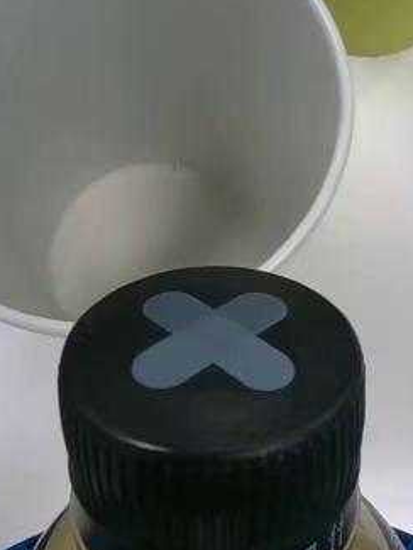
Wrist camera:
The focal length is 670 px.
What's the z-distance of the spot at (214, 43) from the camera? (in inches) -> Maybe 15.0 inches.
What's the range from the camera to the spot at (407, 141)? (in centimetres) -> Close to 53.2 centimetres.
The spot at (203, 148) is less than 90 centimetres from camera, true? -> yes
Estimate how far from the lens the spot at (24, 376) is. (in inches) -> The depth is 18.9 inches.
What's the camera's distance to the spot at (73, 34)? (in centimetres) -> The camera is 38.1 centimetres from the spot at (73, 34).
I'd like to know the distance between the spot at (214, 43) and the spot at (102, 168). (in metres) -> I'd say 0.159 metres.
